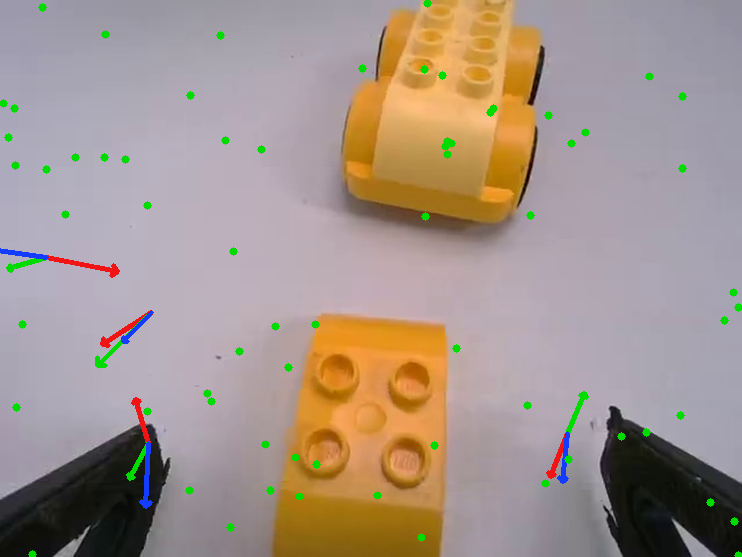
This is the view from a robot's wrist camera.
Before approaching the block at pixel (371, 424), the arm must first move 0.2 centimeters to the left and 0.8 centimeters up.
